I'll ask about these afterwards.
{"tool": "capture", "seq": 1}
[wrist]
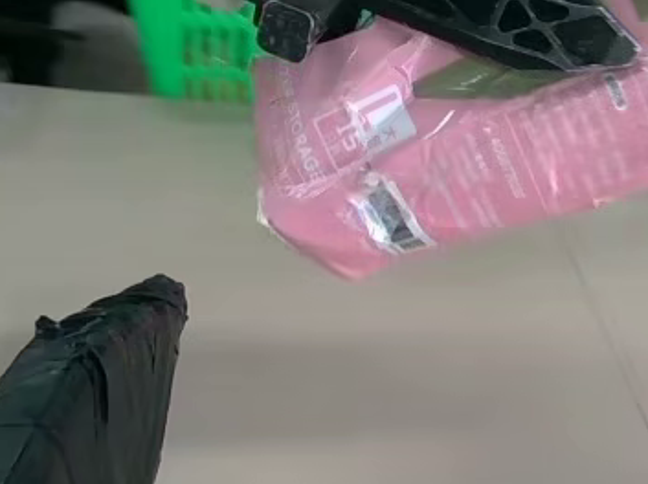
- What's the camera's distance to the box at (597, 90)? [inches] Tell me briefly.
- 6.9 inches or so.
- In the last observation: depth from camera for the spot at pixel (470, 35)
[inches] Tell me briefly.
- Maybe 7.0 inches.
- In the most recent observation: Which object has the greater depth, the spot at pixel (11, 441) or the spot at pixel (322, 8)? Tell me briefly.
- The spot at pixel (322, 8) is further away.
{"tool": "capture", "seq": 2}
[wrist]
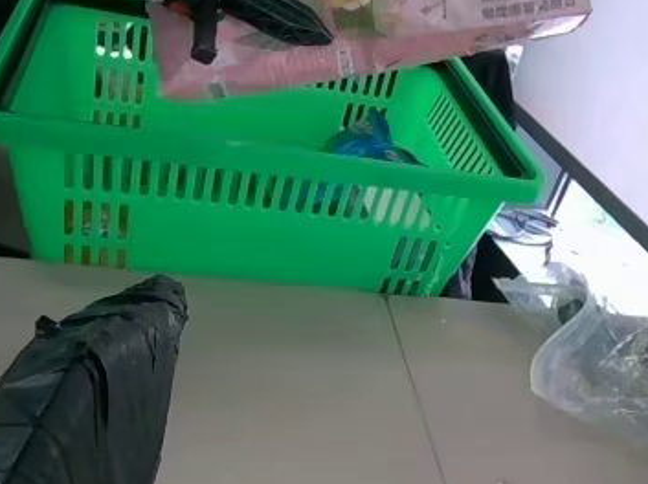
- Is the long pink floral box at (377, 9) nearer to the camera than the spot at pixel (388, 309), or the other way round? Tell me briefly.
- The closer one is the long pink floral box at (377, 9).
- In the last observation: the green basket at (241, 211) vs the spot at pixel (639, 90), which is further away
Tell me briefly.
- The farther one is the spot at pixel (639, 90).
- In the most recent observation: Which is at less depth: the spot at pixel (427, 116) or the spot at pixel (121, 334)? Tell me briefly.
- That would be the spot at pixel (121, 334).
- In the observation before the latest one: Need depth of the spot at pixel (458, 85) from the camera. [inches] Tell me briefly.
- Close to 7.3 inches.
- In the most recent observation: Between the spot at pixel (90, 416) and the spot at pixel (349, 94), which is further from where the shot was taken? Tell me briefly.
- Probably the spot at pixel (349, 94).
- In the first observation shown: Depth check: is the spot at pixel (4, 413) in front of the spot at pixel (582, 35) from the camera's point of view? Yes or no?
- yes
